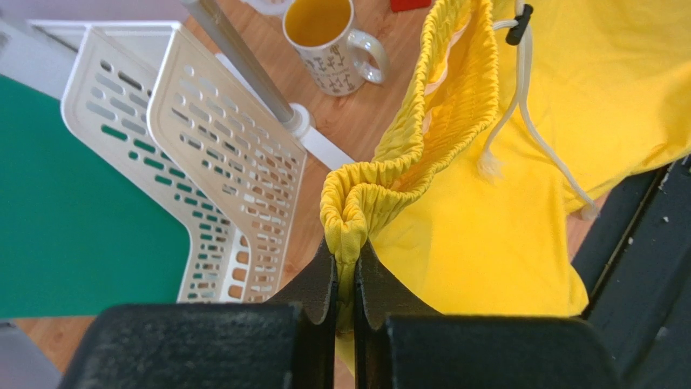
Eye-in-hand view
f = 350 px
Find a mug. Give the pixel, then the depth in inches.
x=333, y=65, 17.1 in

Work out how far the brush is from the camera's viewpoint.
Not in view

